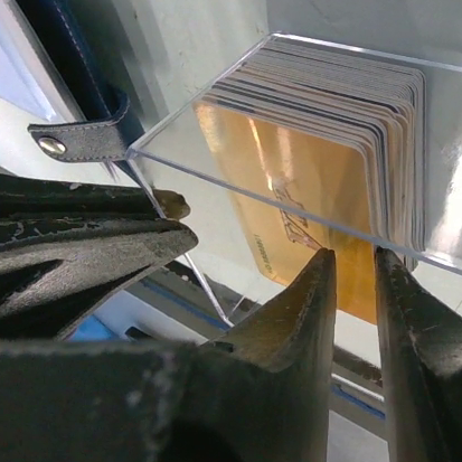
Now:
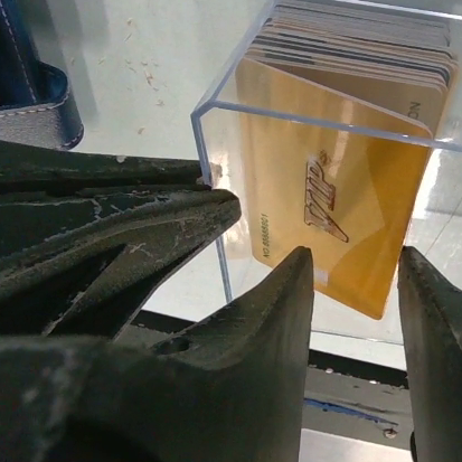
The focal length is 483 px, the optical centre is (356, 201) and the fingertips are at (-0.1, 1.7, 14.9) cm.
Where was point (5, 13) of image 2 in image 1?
[78, 48]
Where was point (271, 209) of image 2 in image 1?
[260, 229]
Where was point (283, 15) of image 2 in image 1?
[259, 58]
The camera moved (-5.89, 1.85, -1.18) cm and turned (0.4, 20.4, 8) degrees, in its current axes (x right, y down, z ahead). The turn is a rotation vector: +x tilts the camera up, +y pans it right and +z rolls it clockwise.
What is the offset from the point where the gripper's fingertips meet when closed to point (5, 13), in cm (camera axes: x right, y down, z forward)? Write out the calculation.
Same point in image 1: (78, 48)
Lens distortion: small
Without the rotation = (78, 48) rotated by (-0.4, -20.4, -8) degrees = (-254, 66)
Shift in x = -254 - 5 = -259 px
Pixels from centre = -254 - 356 = -610 px
Depth = (focal length · move right - pixels from centre · move ahead) / shift = (483 · (-5.89) - (-610) · (-1.18)) / (-259) = (-2844.87 - 719.8) / (-259) = -3564.67 / (-259) = 13.8 cm
Right of the camera ≈ -10.2 cm
Down from the camera ≈ -5.4 cm
Offset = (right, down, depth) - fingertips = (-10.2, -5.4, 13.8) - (-0.1, 1.7, 14.9) = (-10.1, -7.1, -1.1) cm
Between the fingers? no
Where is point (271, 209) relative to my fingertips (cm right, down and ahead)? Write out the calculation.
Same point in image 1: (260, 229)
Lens distortion: small
Without the rotation = (260, 229) rotated by (-0.4, -20.4, -8) degrees = (65, 265)
Shift in x = 65 - 271 = -206 px
Pixels from centre = 65 - 356 = -291 px
Depth = (focal length · move right - pixels from centre · move ahead) / shift = (483 · (-5.89) - (-291) · (-1.18)) / (-206) = (-2844.87 - 343.38) / (-206) = -3188.25 / (-206) = 15.5 cm
Right of the camera = (x - centre x) · depth / focal length = (271 - 356) · 15.5 / 483 = -2.7 cm
Down from the camera = (y - centre y) · depth / focal length = (209 - 201) · 15.5 / 483 = 0.3 cm
Offset = (right, down, depth) - fingertips = (-2.7, 0.3, 15.5) - (-0.1, 1.7, 14.9) = (-2.6, -1.4, 0.6) cm
Between the fingers? maybe
